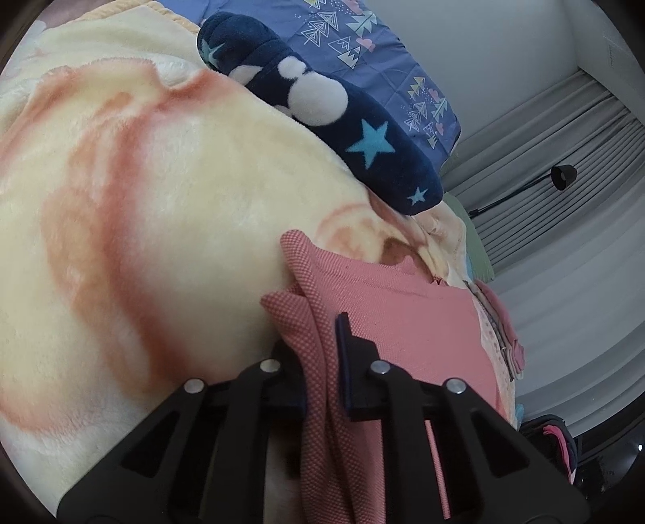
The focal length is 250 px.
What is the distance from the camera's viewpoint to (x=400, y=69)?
800 mm

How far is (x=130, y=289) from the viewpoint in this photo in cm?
6.5

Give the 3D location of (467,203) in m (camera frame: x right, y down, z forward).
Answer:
(0.912, -0.317, 1.323)

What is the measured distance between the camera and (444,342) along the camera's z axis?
0.725 ft

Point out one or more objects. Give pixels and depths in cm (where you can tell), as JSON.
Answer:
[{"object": "pink textured garment", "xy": [403, 315], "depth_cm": 18.7}, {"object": "navy plush cushion", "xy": [343, 120], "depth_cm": 23.2}, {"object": "blue printed quilt", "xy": [383, 60], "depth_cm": 75.2}, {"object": "black lamp", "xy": [562, 177]}]

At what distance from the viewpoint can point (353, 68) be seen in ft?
2.413

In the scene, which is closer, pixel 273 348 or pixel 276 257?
pixel 273 348

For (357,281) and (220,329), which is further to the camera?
(357,281)

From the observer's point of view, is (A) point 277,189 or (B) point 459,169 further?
(B) point 459,169

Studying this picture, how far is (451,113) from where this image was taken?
1035mm

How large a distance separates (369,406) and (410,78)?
1206 mm

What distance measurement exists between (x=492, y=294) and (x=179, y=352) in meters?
0.747

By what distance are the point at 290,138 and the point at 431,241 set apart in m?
0.329

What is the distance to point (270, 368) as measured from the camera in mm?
77

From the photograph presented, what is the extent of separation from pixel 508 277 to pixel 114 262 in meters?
1.501

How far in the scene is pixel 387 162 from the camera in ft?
0.878

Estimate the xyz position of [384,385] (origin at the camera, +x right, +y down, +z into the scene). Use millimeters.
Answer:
(20, 43, 70)

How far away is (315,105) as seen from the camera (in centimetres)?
21.9
